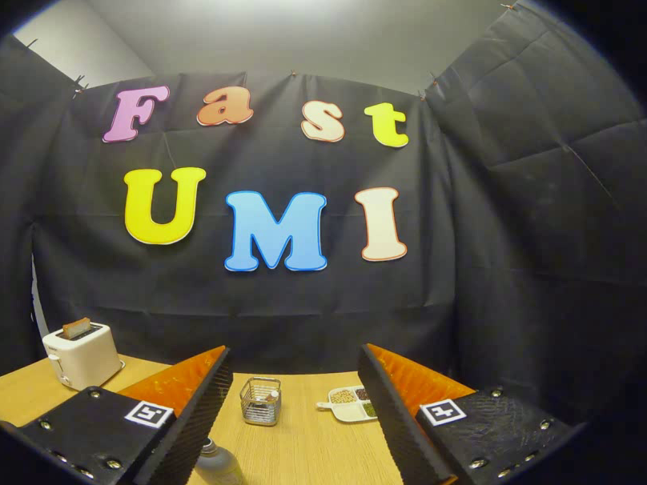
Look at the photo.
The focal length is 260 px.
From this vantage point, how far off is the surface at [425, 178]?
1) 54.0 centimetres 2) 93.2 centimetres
2
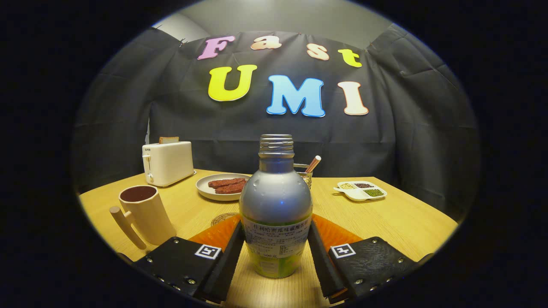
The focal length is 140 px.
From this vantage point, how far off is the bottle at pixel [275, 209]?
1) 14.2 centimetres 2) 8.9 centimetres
2
